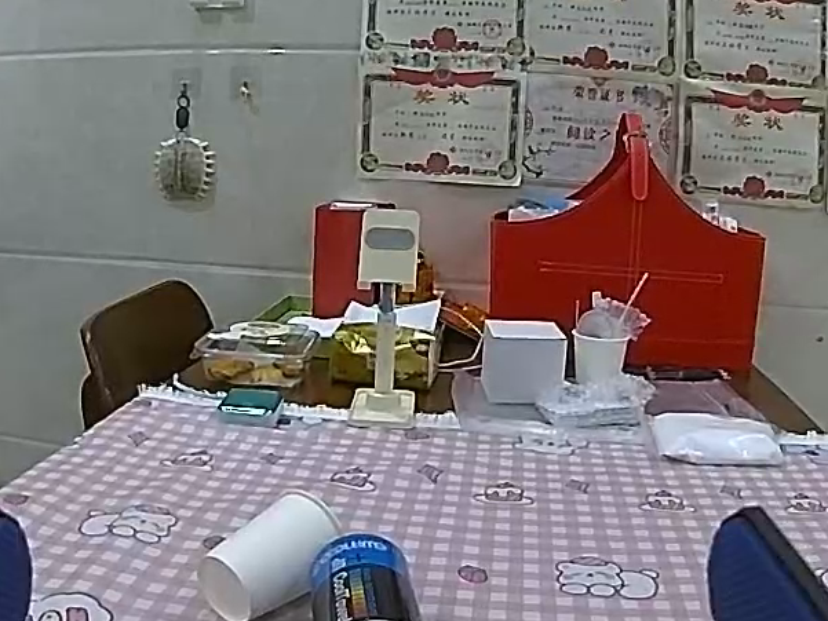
<question>If the goal is to get the white paper cup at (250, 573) farther from the photo's vertical midline, should I tap its left or right side?</question>
<answer>right</answer>
<question>Which border of the image, right or left, is farther from the white paper cup?</question>
<answer>right</answer>
